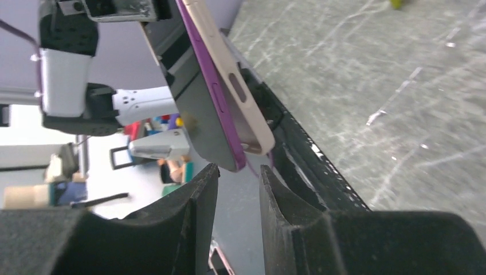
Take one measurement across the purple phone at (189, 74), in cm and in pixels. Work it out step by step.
True span: about 10.2 cm
Endpoints: (167, 19), (230, 171)
Span in pixels = sqrt((230 - 167)^2 + (171 - 19)^2) = 165 px
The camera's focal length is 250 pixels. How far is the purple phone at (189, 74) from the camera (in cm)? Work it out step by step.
Distance = focal length * true span / span in pixels = 250 * 10.2 / 165 = 15.5 cm
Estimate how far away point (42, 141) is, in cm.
270.4
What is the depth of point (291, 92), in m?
0.558
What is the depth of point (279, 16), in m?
0.586
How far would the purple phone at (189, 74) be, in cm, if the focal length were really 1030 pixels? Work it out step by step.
Distance = focal length * true span / span in pixels = 1030 * 10.2 / 165 = 63.7 cm
